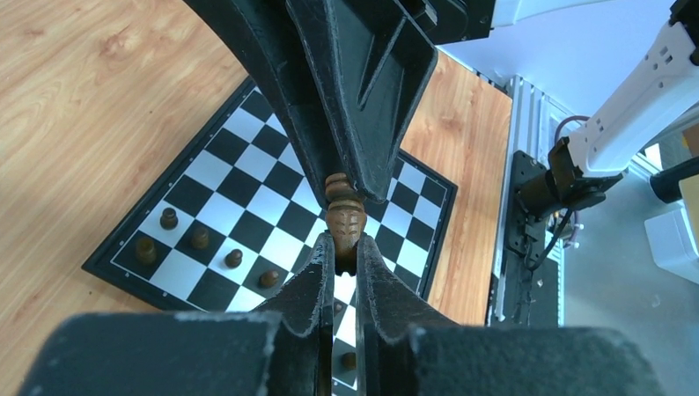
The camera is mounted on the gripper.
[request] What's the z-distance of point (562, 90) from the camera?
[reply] roughly 78.1 centimetres
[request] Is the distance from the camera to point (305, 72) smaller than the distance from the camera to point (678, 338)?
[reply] yep
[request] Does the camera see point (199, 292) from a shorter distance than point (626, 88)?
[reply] yep
